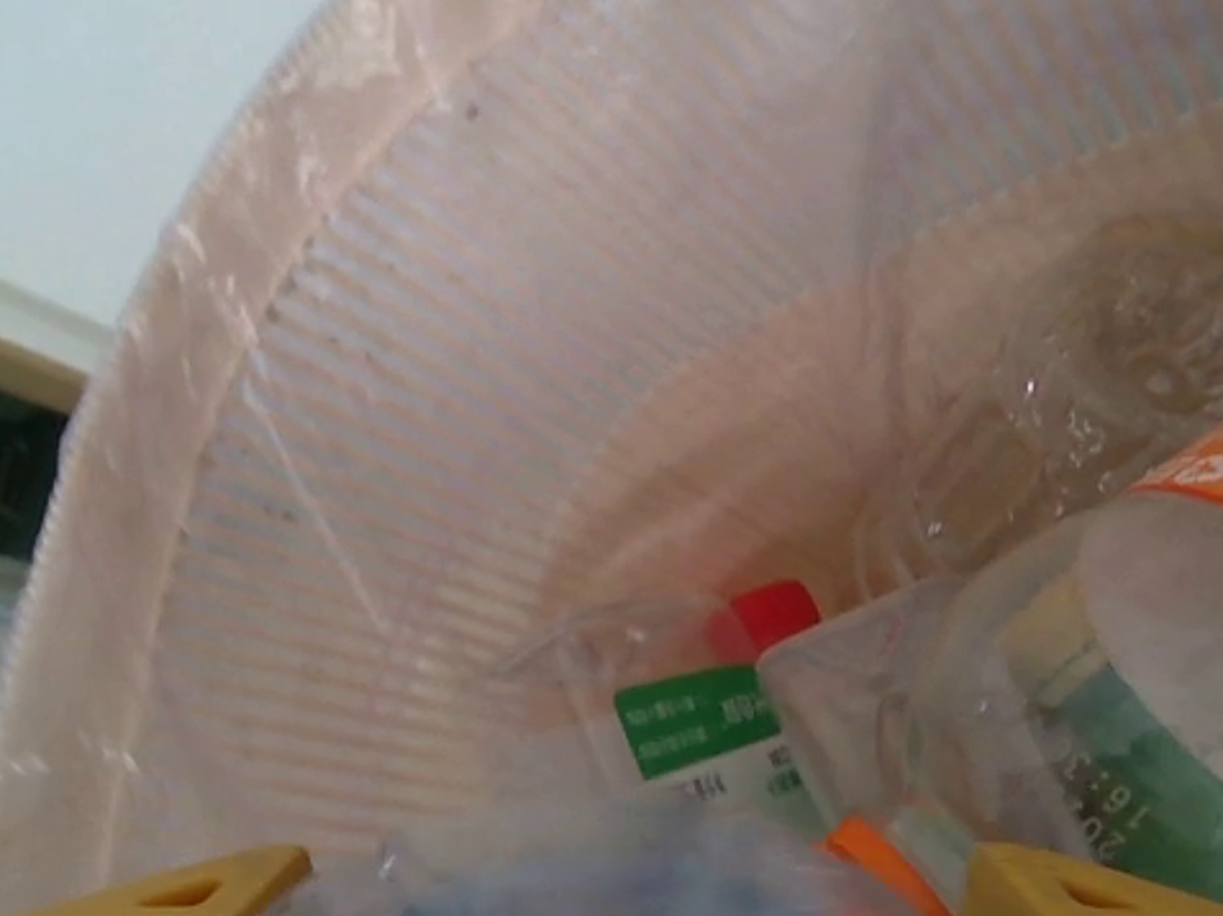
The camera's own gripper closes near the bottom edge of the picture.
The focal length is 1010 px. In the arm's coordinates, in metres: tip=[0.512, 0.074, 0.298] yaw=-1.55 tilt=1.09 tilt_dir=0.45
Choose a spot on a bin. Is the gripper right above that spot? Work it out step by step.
Bin: at (562, 291)
Going straight down, the gripper lands at: (736, 908)
Error right in the image ≈ -0.050 m
Error up in the image ≈ 0.122 m
Image right, in the arm's axes = (cos(yaw), sin(yaw)) = (cos(-1.55), sin(-1.55)) = (0.021, -1.000)
Image up, in the arm's axes = (-sin(yaw), cos(yaw)) = (1.000, 0.021)
Move = error right × image right + error up × image up = -0.050 × (0.021, -1.000) + 0.122 × (1.000, 0.021) = (0.121, 0.053) m
Goal = tip + move = (0.512, 0.074) + (0.121, 0.053) = (0.633, 0.127) m
Length of the move = √(0.121² + 0.053²) = 0.132 m
Lined up (within 0.02 m)? 0.132 ≥ 0.02, so no
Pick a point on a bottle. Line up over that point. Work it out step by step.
Bottle: at (1170, 309)
Going straight down, the gripper lands at: (736, 908)
Error right in the image ≈ 0.044 m
Error up in the image ≈ 0.111 m
Image right, in the arm's axes = (cos(yaw), sin(yaw)) = (cos(-1.55), sin(-1.55)) = (0.021, -1.000)
Image up, in the arm's axes = (-sin(yaw), cos(yaw)) = (1.000, 0.021)
Move = error right × image right + error up × image up = 0.044 × (0.021, -1.000) + 0.111 × (1.000, 0.021) = (0.112, -0.042) m
Goal = tip + move = (0.512, 0.074) + (0.112, -0.042) = (0.624, 0.032) m
Length of the move = √(0.112² + (-0.042)²) = 0.120 m
Lined up before moving (within 0.02 m)? 0.120 ≥ 0.02, so no
